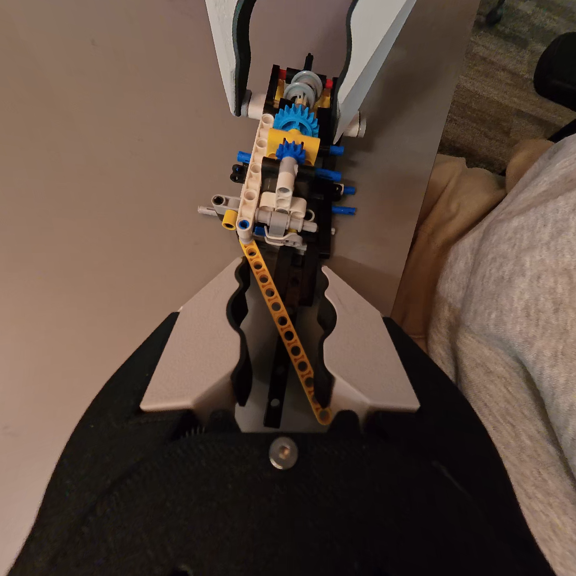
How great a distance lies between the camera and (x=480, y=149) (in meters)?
1.10

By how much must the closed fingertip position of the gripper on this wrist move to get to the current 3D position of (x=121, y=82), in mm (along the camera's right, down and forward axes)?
(-119, -133, 20)

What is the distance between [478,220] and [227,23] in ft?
0.74

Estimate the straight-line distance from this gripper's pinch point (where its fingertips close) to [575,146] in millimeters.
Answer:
198

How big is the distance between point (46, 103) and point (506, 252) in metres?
0.30

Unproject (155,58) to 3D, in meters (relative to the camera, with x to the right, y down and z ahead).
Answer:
(-0.099, -0.171, 0.180)

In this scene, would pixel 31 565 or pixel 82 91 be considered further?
pixel 82 91

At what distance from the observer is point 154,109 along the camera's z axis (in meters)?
0.17

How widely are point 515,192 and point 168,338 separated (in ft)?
0.79

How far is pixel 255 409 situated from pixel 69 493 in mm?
96

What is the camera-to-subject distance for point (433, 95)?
0.20m

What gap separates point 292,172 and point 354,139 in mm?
109

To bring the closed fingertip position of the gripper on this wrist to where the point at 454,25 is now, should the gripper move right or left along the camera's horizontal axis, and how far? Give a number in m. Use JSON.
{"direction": "right", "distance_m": 0.152}

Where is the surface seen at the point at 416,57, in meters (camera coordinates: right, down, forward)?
(0.110, -0.197, 0.207)

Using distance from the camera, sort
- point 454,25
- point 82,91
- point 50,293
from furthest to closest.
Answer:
point 454,25, point 82,91, point 50,293

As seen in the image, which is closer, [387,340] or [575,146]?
[387,340]

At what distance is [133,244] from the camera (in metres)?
0.15

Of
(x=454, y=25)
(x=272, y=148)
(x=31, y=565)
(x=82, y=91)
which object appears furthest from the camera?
(x=454, y=25)

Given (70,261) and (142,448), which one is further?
(70,261)

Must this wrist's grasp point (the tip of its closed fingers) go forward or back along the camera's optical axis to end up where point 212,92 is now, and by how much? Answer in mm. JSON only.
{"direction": "forward", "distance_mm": 26}

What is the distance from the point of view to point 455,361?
0.490 feet

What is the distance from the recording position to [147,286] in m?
0.14

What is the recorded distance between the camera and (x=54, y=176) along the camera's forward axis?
0.15 metres

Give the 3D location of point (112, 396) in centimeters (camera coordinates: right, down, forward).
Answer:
(-4.7, 2.9, 6.4)

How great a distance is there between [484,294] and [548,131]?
172.7cm

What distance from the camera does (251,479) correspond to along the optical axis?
0.152ft

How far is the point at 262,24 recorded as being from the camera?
19.8 cm
